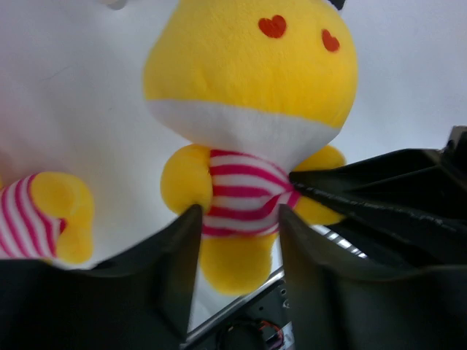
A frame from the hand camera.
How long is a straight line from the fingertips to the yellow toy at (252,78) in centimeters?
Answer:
6.7 cm
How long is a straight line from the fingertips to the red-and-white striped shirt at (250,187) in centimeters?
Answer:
1.4 cm
